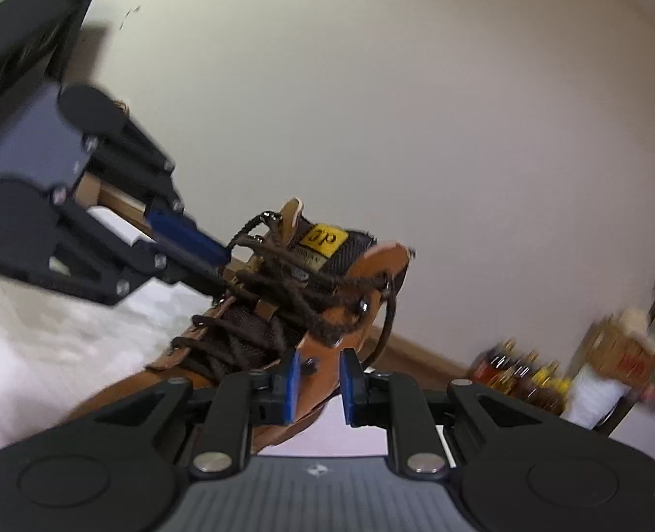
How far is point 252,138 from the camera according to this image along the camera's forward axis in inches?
74.29

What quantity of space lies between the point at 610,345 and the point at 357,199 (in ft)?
5.51

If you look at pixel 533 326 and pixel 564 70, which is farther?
pixel 533 326

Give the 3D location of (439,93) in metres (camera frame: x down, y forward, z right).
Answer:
(-0.886, 1.649, 0.572)

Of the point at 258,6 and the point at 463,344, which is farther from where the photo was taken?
the point at 463,344

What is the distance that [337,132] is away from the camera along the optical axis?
1807 millimetres

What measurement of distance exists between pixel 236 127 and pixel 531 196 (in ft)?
5.46

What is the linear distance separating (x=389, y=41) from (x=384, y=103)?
347mm

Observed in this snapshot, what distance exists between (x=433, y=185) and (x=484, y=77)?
0.66 m

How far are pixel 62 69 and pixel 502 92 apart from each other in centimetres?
276.7

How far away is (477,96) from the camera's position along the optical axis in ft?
5.30

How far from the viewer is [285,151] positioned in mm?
1889

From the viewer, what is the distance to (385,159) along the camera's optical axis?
1.81m

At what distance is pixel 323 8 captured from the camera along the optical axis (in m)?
1.57

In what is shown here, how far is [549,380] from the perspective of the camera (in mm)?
1772

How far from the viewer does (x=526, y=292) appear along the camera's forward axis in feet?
6.23

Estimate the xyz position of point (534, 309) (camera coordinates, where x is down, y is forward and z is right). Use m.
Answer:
(0.252, 1.918, 1.246)

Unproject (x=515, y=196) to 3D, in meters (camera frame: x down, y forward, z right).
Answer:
(-0.381, 1.750, 1.011)

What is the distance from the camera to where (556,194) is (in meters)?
1.70

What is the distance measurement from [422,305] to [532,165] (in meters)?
1.01
